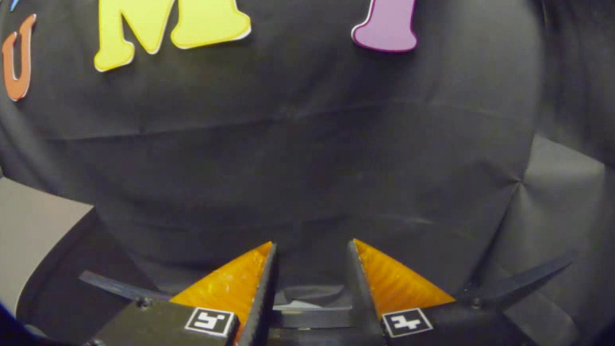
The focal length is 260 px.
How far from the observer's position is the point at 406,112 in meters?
0.45

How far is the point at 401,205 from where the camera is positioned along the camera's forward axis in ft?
1.84

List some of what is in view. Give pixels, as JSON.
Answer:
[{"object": "plain grey flat panel", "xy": [14, 235]}]

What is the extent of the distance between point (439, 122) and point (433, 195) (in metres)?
0.19

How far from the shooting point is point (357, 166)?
51.8 cm

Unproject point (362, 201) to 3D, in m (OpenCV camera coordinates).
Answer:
(0.123, 0.077, 0.568)

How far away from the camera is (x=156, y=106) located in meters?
0.43

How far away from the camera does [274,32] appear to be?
0.36 meters

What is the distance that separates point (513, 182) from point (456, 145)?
0.598ft

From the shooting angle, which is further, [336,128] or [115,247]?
[115,247]

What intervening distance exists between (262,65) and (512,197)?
61.7 centimetres

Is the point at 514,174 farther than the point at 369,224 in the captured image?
No

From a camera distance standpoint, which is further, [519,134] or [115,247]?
[115,247]

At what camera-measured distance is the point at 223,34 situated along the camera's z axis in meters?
0.35

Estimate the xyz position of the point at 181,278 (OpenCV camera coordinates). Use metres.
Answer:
(-0.412, 0.405, 0.694)

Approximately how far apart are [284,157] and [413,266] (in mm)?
485

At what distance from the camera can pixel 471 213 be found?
19.76 inches

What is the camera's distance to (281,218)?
592 mm
